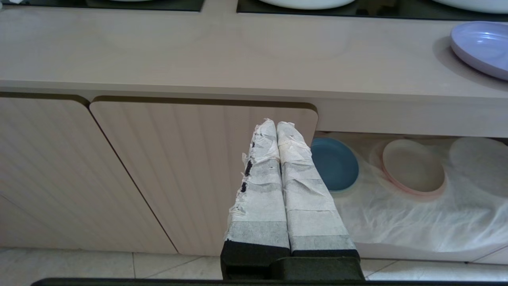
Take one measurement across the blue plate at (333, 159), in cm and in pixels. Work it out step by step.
Actual size ≈ 18.3 cm
Endpoints: (322, 138), (349, 186)
Apparent size = √((349 - 322)² + (186 - 138)²) = 55 px
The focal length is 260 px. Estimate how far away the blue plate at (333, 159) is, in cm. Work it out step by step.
Depth = focal length × actual size / apparent size = 260 × 18.3 / 55 = 86.5 cm
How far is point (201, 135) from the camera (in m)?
0.50
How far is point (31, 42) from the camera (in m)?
0.51
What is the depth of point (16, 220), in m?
0.87
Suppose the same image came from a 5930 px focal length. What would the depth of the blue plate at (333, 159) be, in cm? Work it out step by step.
Depth = focal length × actual size / apparent size = 5930 × 18.3 / 55 = 1973.1 cm
